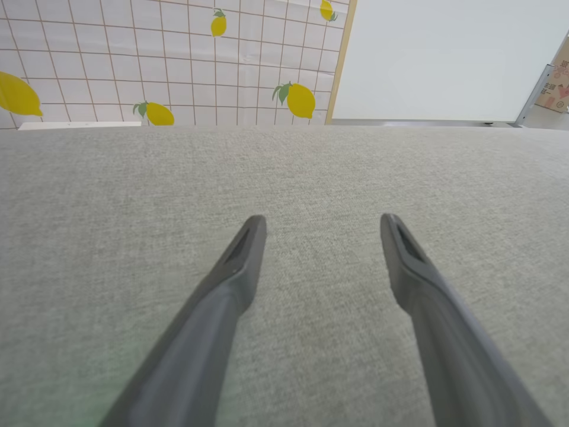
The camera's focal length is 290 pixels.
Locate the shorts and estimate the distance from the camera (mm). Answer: Not in view.
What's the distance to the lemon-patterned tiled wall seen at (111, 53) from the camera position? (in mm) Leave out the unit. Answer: 542
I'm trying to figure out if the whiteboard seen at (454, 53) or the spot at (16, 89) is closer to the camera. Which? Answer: spot at (16, 89)
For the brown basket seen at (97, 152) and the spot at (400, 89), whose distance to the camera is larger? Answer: Brown basket not found.
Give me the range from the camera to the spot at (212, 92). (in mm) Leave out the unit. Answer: 639
